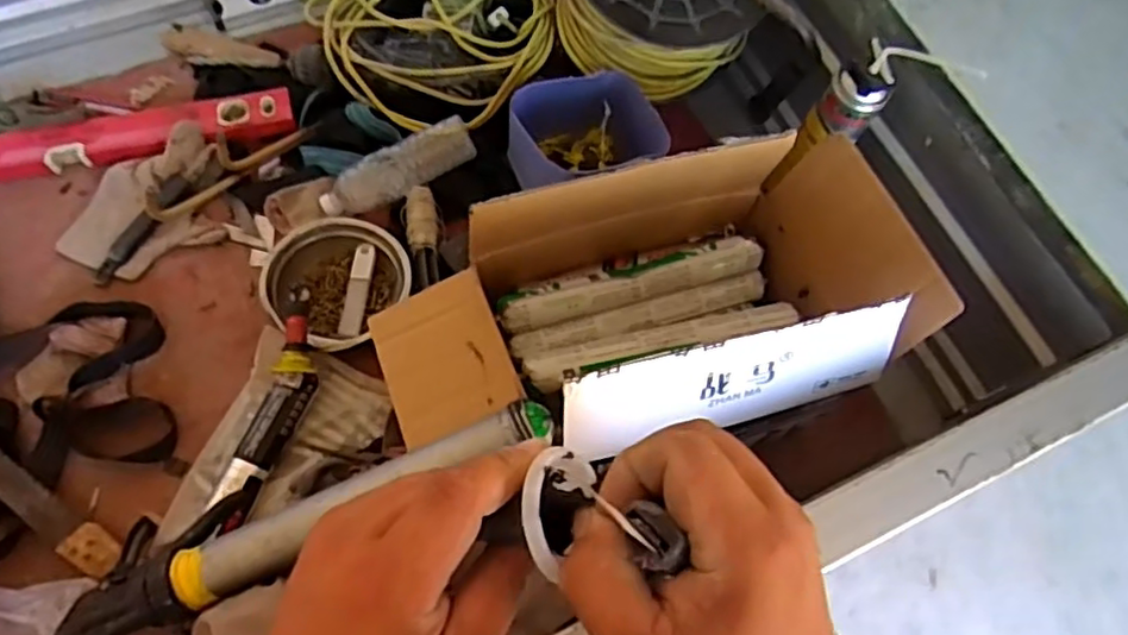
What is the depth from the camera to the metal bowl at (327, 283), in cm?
98.3
